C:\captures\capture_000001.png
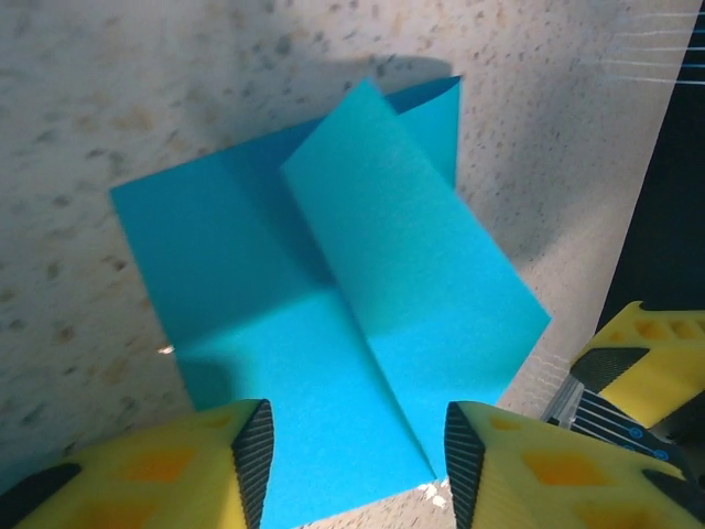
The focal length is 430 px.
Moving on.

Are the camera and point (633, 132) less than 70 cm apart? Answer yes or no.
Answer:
Yes
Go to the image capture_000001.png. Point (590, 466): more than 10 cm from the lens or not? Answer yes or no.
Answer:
No
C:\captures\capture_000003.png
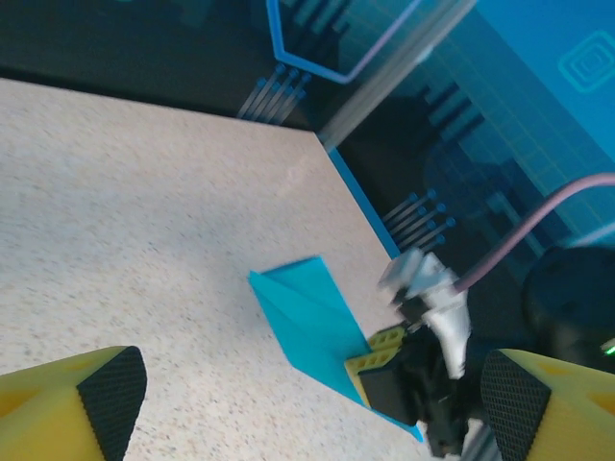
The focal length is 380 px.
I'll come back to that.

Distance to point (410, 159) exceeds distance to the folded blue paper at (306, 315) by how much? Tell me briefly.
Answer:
About 49.8 cm further away.
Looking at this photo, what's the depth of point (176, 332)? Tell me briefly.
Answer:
Around 41.7 cm.
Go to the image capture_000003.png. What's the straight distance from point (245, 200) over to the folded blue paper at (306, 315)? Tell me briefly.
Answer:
roughly 31.7 cm
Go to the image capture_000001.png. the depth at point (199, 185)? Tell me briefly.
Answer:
About 7.3 cm.
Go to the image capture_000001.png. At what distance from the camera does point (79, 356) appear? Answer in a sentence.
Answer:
It's about 6.6 cm away.
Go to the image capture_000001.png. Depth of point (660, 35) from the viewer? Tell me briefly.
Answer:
Close to 33.3 cm.
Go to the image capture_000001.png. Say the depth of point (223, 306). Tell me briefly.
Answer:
About 8.3 cm.
